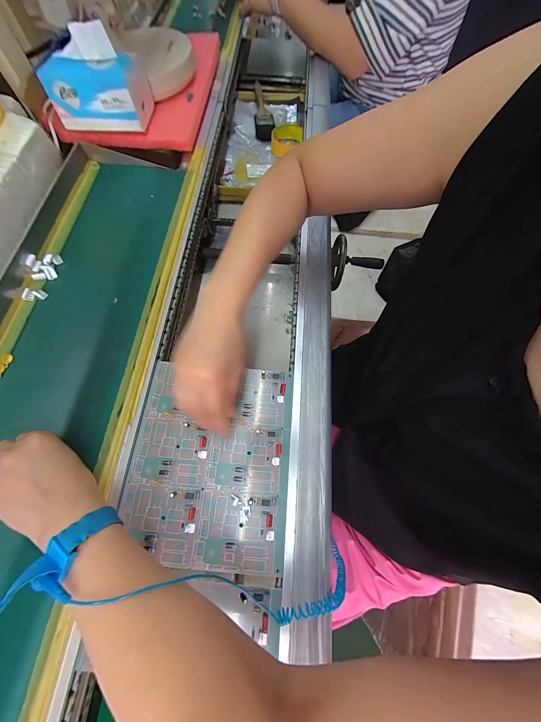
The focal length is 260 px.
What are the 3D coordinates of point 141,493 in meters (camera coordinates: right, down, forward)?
(-0.142, 0.145, 0.286)

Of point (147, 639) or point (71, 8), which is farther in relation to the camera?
point (71, 8)

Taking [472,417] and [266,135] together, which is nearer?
[472,417]

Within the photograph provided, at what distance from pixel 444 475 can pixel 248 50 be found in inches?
37.80

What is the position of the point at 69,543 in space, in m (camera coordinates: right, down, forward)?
(-0.149, 0.135, 0.193)

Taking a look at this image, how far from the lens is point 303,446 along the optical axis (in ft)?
0.99

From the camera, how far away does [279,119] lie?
63.9cm

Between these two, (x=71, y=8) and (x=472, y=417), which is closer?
(x=472, y=417)

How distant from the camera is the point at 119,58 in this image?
0.39m

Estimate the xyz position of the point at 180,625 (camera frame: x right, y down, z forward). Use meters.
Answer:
(-0.057, 0.168, 0.165)

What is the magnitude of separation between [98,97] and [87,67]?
3.1 cm

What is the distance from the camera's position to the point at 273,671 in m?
0.16

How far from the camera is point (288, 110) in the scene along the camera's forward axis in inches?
25.16

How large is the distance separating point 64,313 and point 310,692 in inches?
18.38

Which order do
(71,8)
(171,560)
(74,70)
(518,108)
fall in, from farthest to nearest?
(71,8), (74,70), (171,560), (518,108)

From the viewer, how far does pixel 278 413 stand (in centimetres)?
32.3

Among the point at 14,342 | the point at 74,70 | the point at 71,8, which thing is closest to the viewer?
the point at 14,342

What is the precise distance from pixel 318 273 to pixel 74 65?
467 millimetres

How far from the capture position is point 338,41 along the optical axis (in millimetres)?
591

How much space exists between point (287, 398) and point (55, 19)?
2.840 feet

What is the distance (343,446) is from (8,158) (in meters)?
0.63

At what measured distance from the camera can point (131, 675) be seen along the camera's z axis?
0.490 feet

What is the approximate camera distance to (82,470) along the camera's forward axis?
0.814 ft
